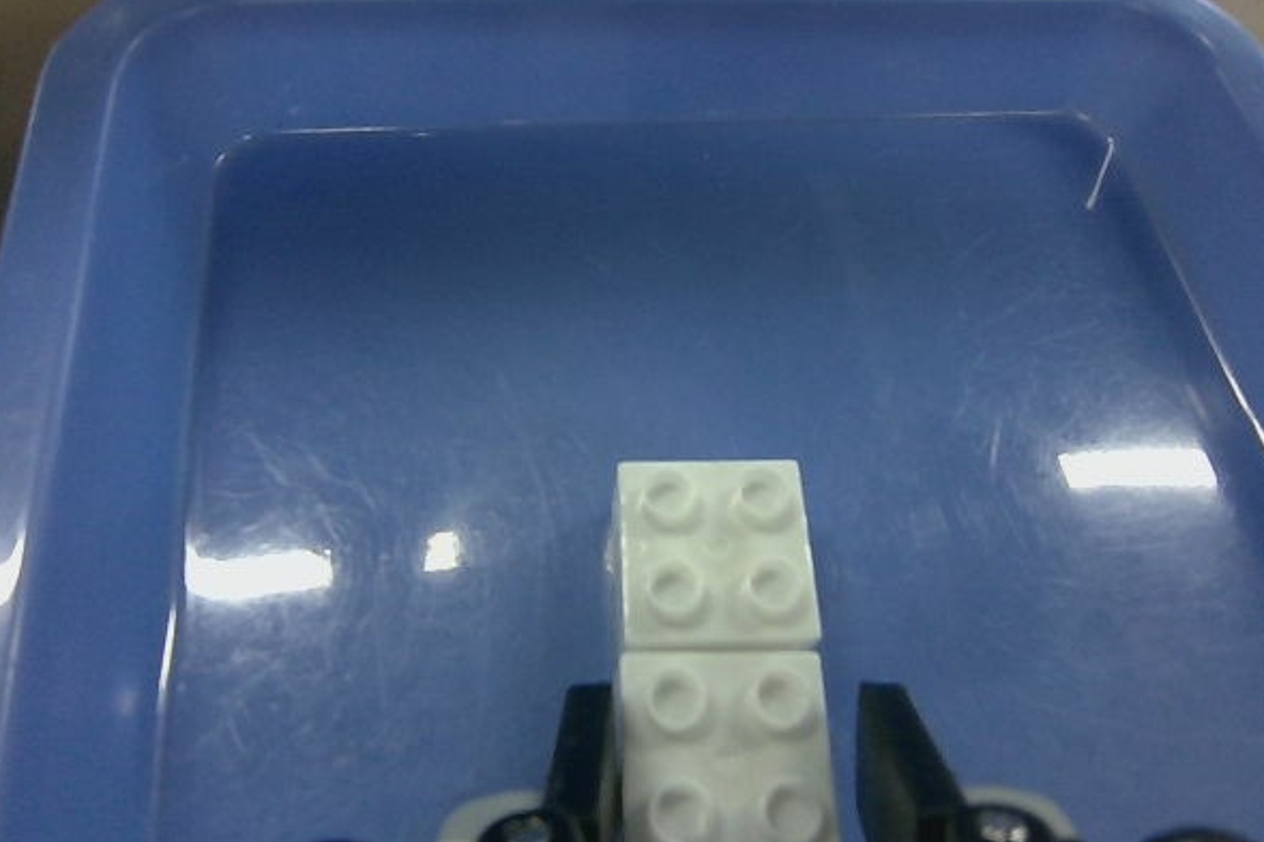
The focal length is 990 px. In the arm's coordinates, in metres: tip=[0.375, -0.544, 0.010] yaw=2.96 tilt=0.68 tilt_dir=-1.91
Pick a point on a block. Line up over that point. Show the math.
Block: at (728, 787)
Spot straight below the gripper: (738, 751)
Offset right in the image ≈ -0.004 m
Offset up in the image ≈ -0.008 m
Image right, in the arm's axes = (cos(yaw), sin(yaw)) = (cos(2.96), sin(2.96)) = (-0.984, 0.181)
Image up, in the arm's axes = (-sin(yaw), cos(yaw)) = (-0.181, -0.984)
Move = offset right × image right + offset up × image up = -0.004 × (-0.984, 0.181) + (-0.008) × (-0.181, -0.984) = (0.005, 0.007) m
Target = tip + move = (0.375, -0.544) + (0.005, 0.007) = (0.380, -0.537) m
Length of the move = √(0.005² + 0.007²) = 0.009 m
Lined up to begin with (within 0.02 m)? 0.009 < 0.02, so yes
